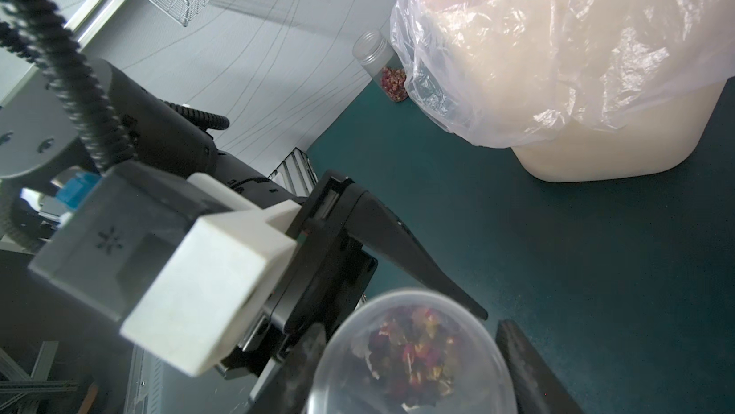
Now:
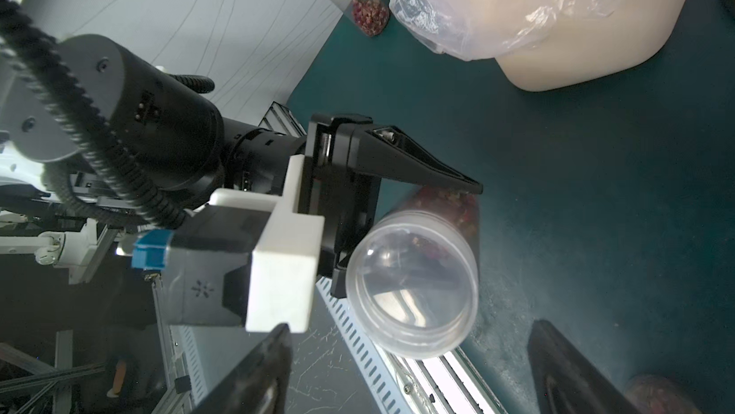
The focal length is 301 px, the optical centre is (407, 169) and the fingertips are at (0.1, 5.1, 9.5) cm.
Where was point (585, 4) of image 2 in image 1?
[595, 114]
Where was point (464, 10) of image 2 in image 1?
[472, 101]
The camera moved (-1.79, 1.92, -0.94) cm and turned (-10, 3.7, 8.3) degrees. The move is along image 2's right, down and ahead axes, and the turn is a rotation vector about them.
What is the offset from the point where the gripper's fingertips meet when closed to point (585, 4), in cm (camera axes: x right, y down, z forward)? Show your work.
Same point in image 1: (595, 114)
Lens distortion: small, but non-square pixels can throw off triangulation
Depth ≈ 19.2 cm
Right of the camera ≈ 11.4 cm
Down from the camera ≈ -9.8 cm
From the fingertips = (right, down, depth) - fingertips = (11.4, -9.8, 19.2) - (0.1, 5.1, 9.5) = (11.3, -14.9, 9.7) cm
Between the fingers? no
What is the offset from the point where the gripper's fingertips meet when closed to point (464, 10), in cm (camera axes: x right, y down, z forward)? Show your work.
Same point in image 1: (472, 101)
Lens distortion: small, but non-square pixels can throw off triangulation
Depth ≈ 22.0 cm
Right of the camera ≈ 4.1 cm
Down from the camera ≈ -10.8 cm
From the fingertips = (right, down, depth) - fingertips = (4.1, -10.8, 22.0) - (0.1, 5.1, 9.5) = (4.0, -15.9, 12.5) cm
Between the fingers? no
